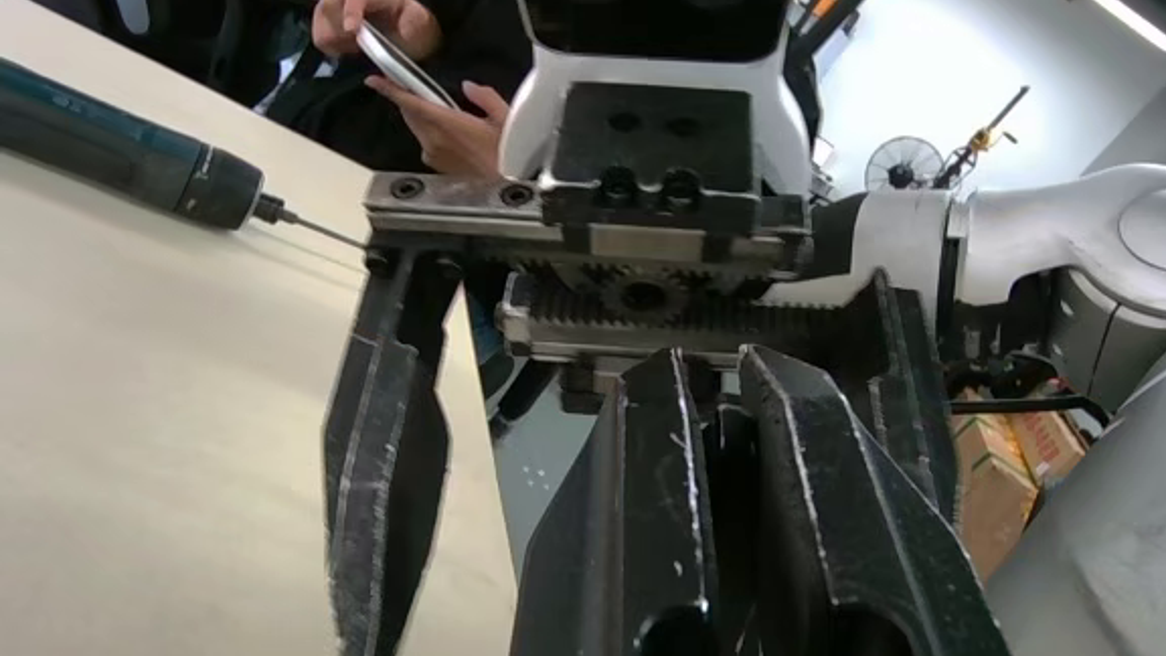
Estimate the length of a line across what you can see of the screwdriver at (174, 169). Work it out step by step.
Real size ≈ 3.9 cm
Edge pixels: (159, 208), (188, 137)
Size in the image = sqrt((188 - 159)^2 + (208 - 137)^2) = 77 px
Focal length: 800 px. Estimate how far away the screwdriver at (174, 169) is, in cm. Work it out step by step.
Distance = focal length * real size / size in the image = 800 * 3.9 / 77 = 40.5 cm
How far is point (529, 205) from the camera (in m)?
0.133
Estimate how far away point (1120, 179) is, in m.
0.265
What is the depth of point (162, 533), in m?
0.266
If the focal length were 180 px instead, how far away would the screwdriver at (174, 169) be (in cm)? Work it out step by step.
Distance = focal length * real size / size in the image = 180 * 3.9 / 77 = 9.1 cm
